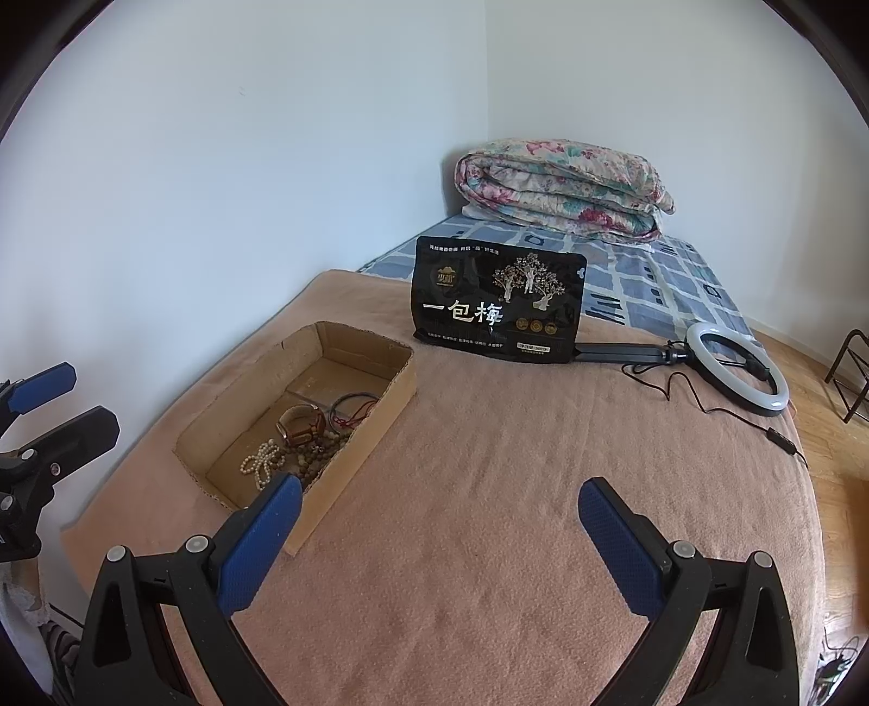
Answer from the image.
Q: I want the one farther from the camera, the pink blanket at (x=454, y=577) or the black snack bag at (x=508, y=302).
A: the black snack bag
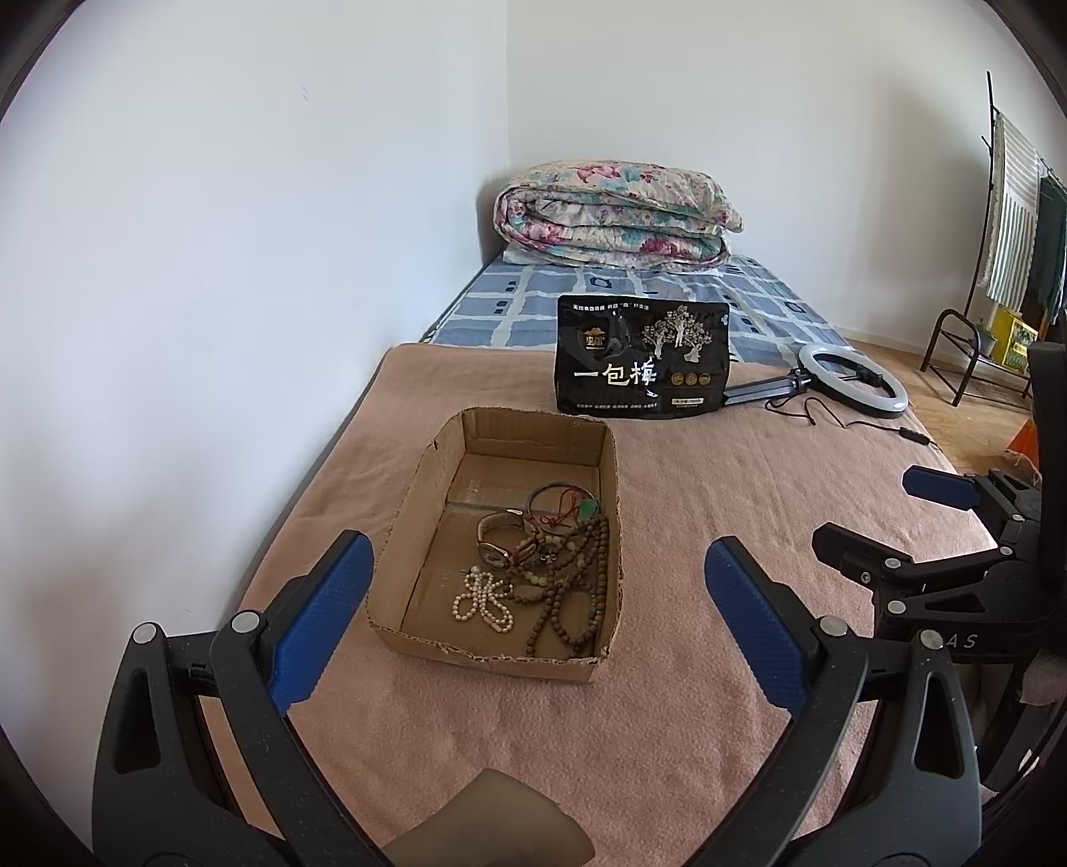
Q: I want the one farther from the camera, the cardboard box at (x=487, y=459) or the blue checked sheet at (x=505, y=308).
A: the blue checked sheet
